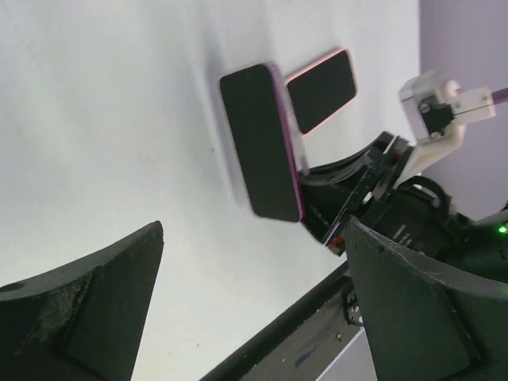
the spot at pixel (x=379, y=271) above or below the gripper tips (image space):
below
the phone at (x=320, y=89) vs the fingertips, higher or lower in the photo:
higher
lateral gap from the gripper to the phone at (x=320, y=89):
3.4 in right
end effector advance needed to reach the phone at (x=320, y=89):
11.2 in
